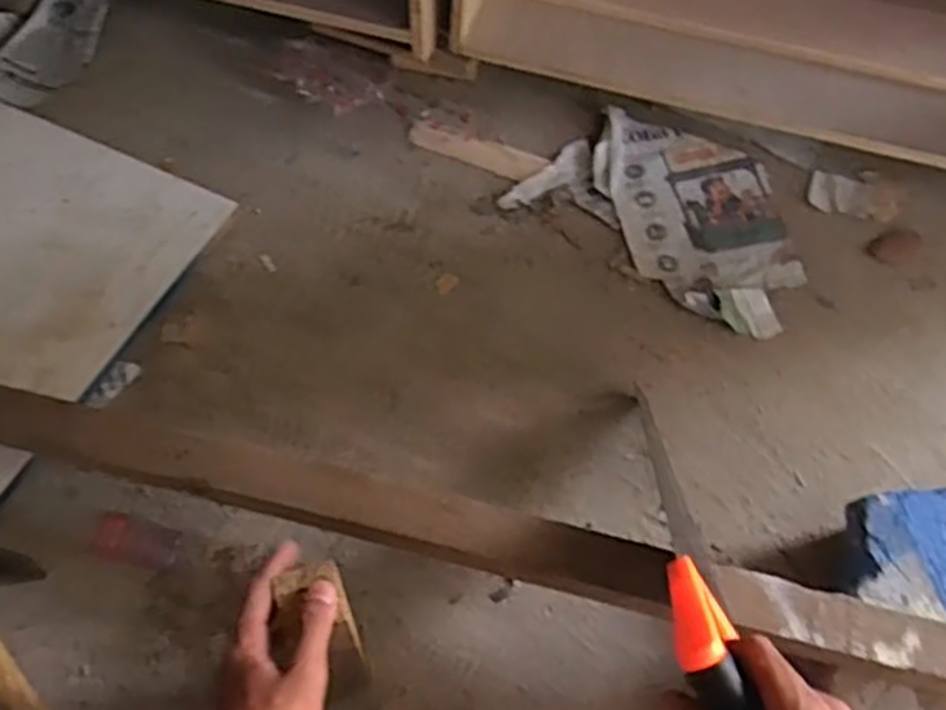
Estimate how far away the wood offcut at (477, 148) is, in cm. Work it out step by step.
Opposite edges: (411, 127), (537, 171)
Physical size ≈ 14.8 cm
Size in pixels = sqrt((537 - 411)^2 + (171 - 127)^2) = 133 px
Focal length ≈ 860 px
Distance = focal length * physical size / size in pixels = 860 * 14.8 / 133 = 95.7 cm
